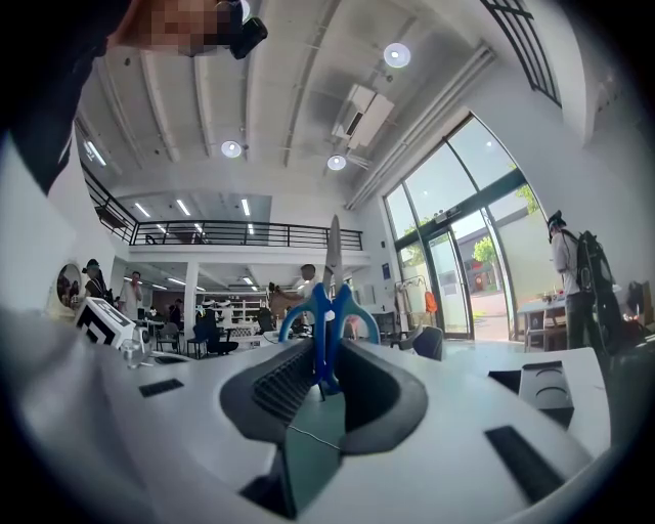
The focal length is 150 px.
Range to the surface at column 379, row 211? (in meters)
4.793
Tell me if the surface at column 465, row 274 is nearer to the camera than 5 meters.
yep
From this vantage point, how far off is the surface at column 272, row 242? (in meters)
4.598
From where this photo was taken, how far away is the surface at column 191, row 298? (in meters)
3.131
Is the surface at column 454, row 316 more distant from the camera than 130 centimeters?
yep
